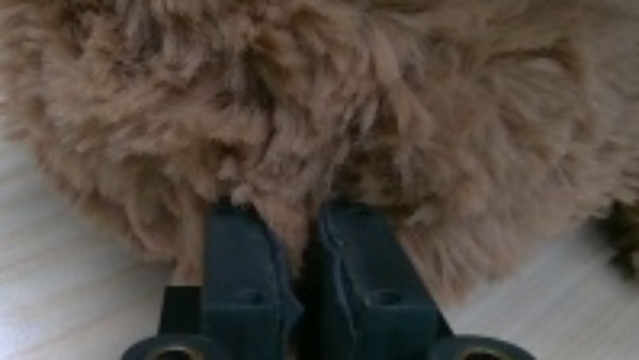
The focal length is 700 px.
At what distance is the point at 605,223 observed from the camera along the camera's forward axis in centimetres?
21.6

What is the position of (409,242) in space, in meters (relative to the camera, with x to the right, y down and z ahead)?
(0.013, 0.010, 0.110)

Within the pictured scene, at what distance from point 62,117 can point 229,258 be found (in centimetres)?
3.1

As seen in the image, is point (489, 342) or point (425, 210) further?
point (425, 210)

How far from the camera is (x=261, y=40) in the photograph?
8.9cm

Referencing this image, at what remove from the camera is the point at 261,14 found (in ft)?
0.291

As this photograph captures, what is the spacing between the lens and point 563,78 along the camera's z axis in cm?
10.4

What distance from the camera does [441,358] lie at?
0.072 m

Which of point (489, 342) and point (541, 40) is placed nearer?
point (489, 342)

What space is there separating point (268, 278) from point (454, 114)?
3.6 centimetres

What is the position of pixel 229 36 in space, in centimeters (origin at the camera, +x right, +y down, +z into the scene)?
(-1.2, -1.8, 8.9)

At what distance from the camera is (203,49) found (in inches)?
3.54

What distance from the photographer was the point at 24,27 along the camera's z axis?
0.093m

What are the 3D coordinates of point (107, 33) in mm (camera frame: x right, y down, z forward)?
(-28, -19, 90)

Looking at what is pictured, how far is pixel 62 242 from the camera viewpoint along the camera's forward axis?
0.159m

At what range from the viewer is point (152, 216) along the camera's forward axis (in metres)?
0.105

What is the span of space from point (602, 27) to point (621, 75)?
0.51 inches

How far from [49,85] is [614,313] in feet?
0.526

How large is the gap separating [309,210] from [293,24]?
0.087 feet

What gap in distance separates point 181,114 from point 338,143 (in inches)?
0.87

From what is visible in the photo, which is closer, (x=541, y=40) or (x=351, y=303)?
(x=351, y=303)
